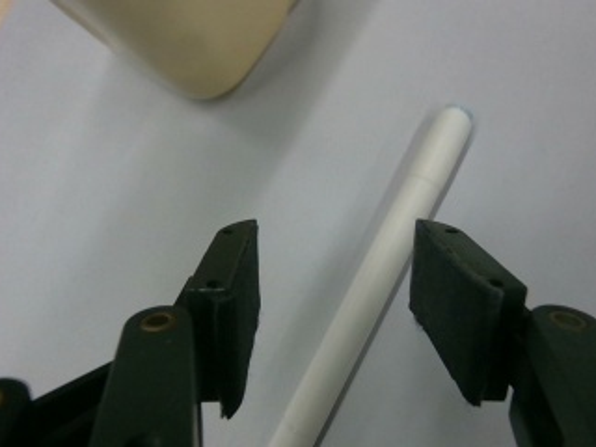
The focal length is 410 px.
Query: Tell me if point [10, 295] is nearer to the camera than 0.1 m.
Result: nope
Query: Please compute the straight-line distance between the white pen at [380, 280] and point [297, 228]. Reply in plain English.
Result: Around 0.04 m.
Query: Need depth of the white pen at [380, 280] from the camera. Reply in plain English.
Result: Estimated at 0.14 m.
